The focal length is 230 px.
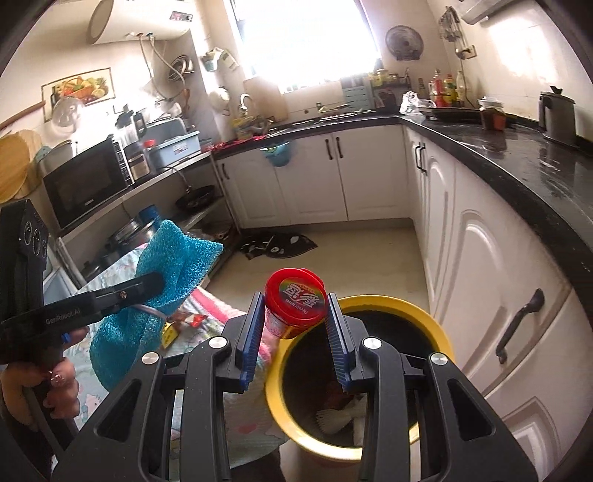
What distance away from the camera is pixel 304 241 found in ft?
5.142

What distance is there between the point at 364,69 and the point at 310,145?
0.886 metres

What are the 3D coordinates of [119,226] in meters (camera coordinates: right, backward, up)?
(-1.127, -1.144, 0.109)

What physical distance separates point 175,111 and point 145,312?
1.691 meters

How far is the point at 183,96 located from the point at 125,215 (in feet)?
3.468

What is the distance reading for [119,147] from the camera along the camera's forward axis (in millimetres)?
822

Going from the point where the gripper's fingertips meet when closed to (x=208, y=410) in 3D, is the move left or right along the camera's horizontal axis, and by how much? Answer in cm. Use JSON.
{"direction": "left", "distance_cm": 2.4}

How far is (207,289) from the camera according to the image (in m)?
1.382

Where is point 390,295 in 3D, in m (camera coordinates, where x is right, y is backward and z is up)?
(0.452, -0.989, -0.244)

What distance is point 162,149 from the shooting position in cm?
112.9

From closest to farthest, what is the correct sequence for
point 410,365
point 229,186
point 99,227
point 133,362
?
1. point 410,365
2. point 133,362
3. point 99,227
4. point 229,186

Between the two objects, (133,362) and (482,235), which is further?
(482,235)

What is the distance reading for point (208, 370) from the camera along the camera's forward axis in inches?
2.42

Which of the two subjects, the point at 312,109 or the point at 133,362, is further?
the point at 312,109

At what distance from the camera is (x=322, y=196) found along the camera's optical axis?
142.8cm

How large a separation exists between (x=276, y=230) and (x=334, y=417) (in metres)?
1.439

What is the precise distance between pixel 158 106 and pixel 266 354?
1.927 meters

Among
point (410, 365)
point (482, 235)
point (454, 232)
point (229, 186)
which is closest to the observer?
point (410, 365)

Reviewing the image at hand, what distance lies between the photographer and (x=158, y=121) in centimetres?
119.9

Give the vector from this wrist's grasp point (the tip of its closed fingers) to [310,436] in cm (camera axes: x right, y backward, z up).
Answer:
(1.7, -7.1, -19.7)

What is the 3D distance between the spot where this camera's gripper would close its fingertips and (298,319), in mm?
23

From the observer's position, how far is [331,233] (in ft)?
5.143

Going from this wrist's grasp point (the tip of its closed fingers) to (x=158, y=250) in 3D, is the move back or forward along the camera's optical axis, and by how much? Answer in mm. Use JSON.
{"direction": "forward", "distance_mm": 37}

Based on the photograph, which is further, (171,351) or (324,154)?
(324,154)

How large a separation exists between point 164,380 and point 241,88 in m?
2.137

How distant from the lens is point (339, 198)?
140.0cm

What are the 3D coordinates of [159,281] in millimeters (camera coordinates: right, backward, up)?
(-107, -156, -30)
